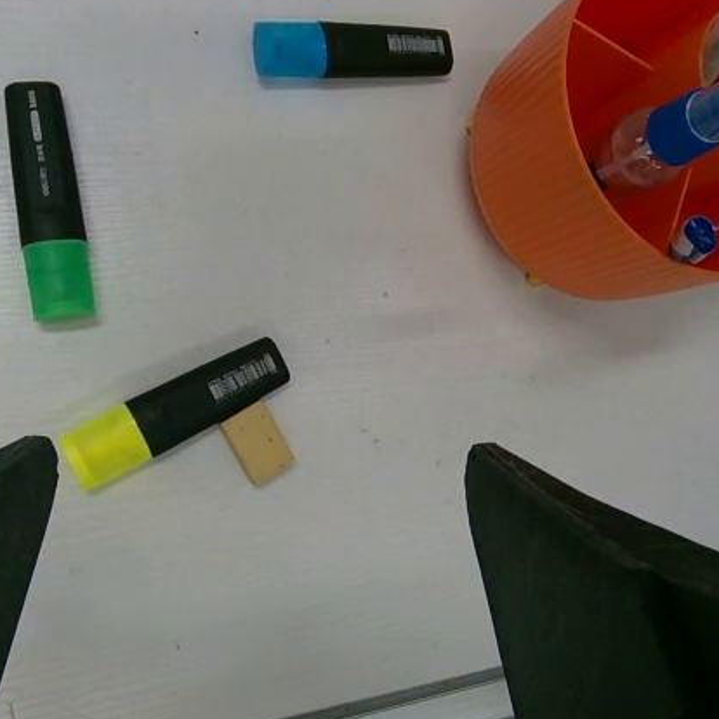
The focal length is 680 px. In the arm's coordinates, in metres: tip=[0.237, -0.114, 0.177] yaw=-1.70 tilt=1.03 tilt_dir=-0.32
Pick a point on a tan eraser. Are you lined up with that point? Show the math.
Tan eraser: pixel (257, 443)
Going straight down, the gripper lands at: (166, 455)
Error right in the image ~ 0.041 m
Error up in the image ~ 0.005 m
Image right, in the arm's axes = (cos(yaw), sin(yaw)) = (cos(-1.70), sin(-1.70)) = (-0.129, -0.992)
Image up, in the arm's axes = (-sin(yaw), cos(yaw)) = (0.992, -0.129)
Move = error right * image right + error up * image up = 0.041 * (-0.129, -0.992) + 0.005 * (0.992, -0.129) = (0.000, -0.041) m
Target = tip + move = (0.237, -0.114) + (0.000, -0.041) = (0.237, -0.155) m
Distance to move = sqrt(0.000**2 + (-0.041)**2) = 0.041 m
Lined up (within 0.02 m)? 0.041 >= 0.02, so no
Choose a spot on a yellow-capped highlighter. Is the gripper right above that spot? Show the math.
Yellow-capped highlighter: pixel (176, 410)
Going straight down, the gripper lands at: (166, 455)
Error right in the image ~ 0.004 m
Error up in the image ~ 0.019 m
Image right, in the arm's axes = (cos(yaw), sin(yaw)) = (cos(-1.70), sin(-1.70)) = (-0.129, -0.992)
Image up, in the arm's axes = (-sin(yaw), cos(yaw)) = (0.992, -0.129)
Move = error right * image right + error up * image up = 0.004 * (-0.129, -0.992) + 0.019 * (0.992, -0.129) = (0.018, -0.006) m
Target = tip + move = (0.237, -0.114) + (0.018, -0.006) = (0.255, -0.120) m
Distance to move = sqrt(0.018**2 + (-0.006)**2) = 0.019 m
Lined up (within 0.02 m)? 0.019 < 0.02, so yes
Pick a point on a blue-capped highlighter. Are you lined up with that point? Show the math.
Blue-capped highlighter: pixel (353, 51)
Going straight down, the gripper lands at: (166, 455)
Error right in the image ~ 0.085 m
Error up in the image ~ 0.196 m
Image right, in the arm's axes = (cos(yaw), sin(yaw)) = (cos(-1.70), sin(-1.70)) = (-0.129, -0.992)
Image up, in the arm's axes = (-sin(yaw), cos(yaw)) = (0.992, -0.129)
Move = error right * image right + error up * image up = 0.085 * (-0.129, -0.992) + 0.196 * (0.992, -0.129) = (0.183, -0.110) m
Target = tip + move = (0.237, -0.114) + (0.183, -0.110) = (0.420, -0.224) m
Distance to move = sqrt(0.183**2 + (-0.110)**2) = 0.214 m
Lined up (within 0.02 m)? 0.214 >= 0.02, so no
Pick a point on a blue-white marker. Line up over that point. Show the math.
Blue-white marker: pixel (705, 113)
Going straight down, the gripper lands at: (166, 455)
Error right in the image ~ 0.159 m
Error up in the image ~ 0.112 m
Image right, in the arm's axes = (cos(yaw), sin(yaw)) = (cos(-1.70), sin(-1.70)) = (-0.129, -0.992)
Image up, in the arm's axes = (-sin(yaw), cos(yaw)) = (0.992, -0.129)
Move = error right * image right + error up * image up = 0.159 * (-0.129, -0.992) + 0.112 * (0.992, -0.129) = (0.091, -0.172) m
Target = tip + move = (0.237, -0.114) + (0.091, -0.172) = (0.328, -0.286) m
Distance to move = sqrt(0.091**2 + (-0.172)**2) = 0.195 m
Lined up before the move (within 0.02 m)? 0.195 >= 0.02, so no
